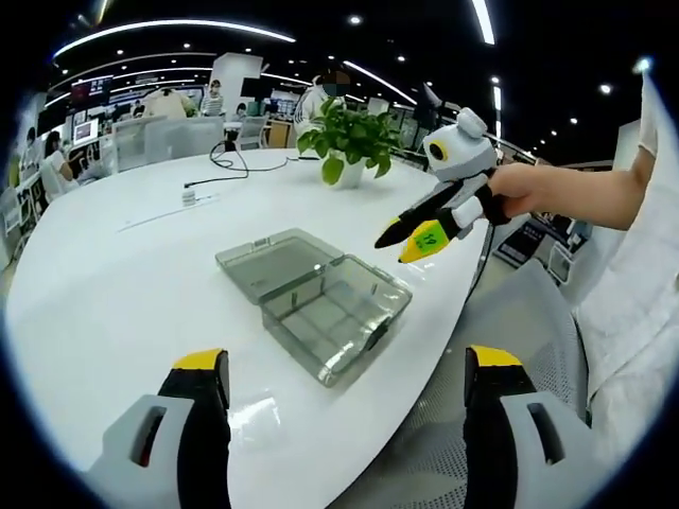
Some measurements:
Relative to the camera, the surface at column 413, row 93 sits at a depth of 421.3 cm.
The depth at the surface at column 280, row 271 is 29.9 cm.
Looking through the camera, the surface at column 483, row 104 is about 345.5 cm away.
